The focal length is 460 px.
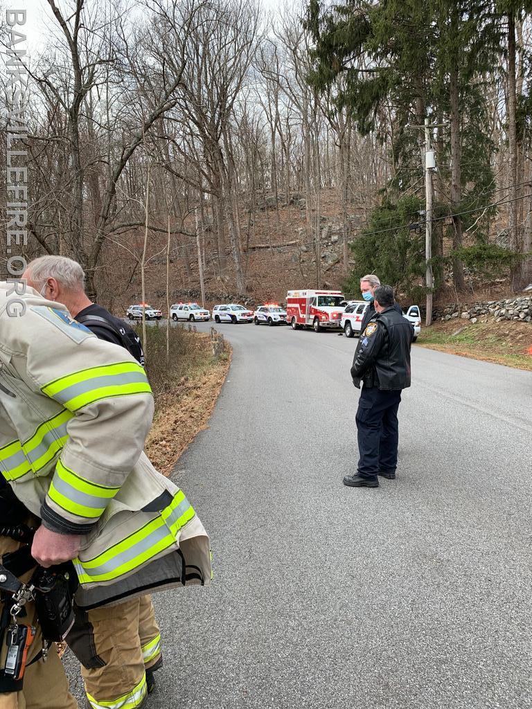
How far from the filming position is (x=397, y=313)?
4.59m

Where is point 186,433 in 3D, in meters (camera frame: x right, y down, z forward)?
(-1.19, 1.19, 6.86)

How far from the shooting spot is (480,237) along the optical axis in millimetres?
22875

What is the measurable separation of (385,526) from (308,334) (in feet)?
74.1

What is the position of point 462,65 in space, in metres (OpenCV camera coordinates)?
(8.83, -13.00, 20.47)

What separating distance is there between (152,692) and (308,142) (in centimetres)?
4273

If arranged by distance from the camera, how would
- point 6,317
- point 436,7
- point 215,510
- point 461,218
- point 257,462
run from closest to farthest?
point 6,317, point 215,510, point 257,462, point 436,7, point 461,218

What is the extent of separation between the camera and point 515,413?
23.7 feet

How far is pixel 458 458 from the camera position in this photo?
5.21 meters

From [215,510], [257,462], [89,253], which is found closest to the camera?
[215,510]

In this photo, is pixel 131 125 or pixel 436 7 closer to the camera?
pixel 131 125

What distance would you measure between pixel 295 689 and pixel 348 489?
2.43 m

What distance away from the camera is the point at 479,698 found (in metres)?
2.03

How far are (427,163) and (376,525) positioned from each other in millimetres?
20816

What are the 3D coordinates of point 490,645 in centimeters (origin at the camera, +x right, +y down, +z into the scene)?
(116, 150, 235)

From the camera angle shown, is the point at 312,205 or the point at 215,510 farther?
the point at 312,205

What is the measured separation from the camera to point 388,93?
24.5m

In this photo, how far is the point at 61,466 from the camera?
137cm

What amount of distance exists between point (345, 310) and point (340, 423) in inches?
710

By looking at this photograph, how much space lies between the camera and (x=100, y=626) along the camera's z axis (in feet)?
5.57

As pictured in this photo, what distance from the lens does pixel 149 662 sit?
6.93 ft

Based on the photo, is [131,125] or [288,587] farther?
[131,125]

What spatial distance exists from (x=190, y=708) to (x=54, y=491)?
1.38 metres
